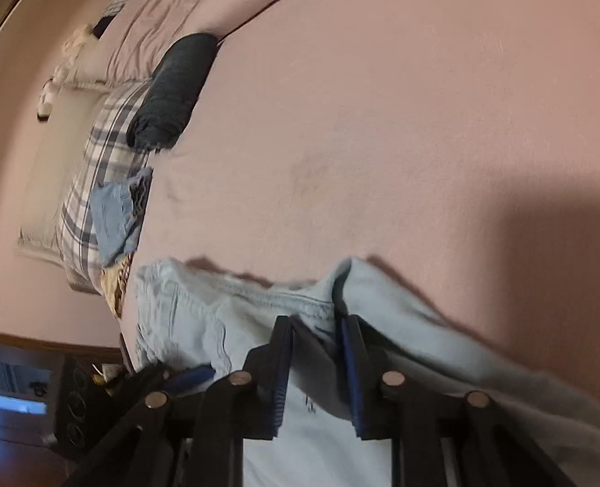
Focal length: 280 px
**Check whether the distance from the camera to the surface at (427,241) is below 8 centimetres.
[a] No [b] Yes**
a

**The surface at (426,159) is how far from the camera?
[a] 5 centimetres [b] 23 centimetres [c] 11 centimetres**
c

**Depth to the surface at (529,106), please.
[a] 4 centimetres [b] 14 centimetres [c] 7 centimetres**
c

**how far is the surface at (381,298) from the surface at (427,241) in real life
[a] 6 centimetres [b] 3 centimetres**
b

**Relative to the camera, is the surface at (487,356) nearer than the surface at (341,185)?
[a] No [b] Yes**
b

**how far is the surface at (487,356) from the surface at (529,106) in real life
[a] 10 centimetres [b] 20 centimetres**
a

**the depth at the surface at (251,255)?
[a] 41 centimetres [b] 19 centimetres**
b

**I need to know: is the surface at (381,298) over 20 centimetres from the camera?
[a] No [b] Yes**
a

